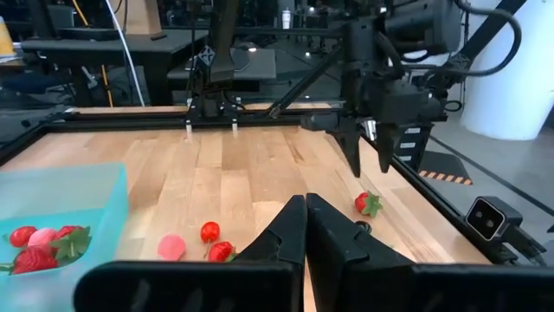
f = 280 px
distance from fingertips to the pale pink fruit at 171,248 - 0.259 m.
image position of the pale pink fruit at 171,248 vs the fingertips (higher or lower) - Lower.
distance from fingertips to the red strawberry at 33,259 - 0.330 m.
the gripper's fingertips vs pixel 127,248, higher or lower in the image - Higher.
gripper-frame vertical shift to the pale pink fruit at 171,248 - Down 0.148 m.
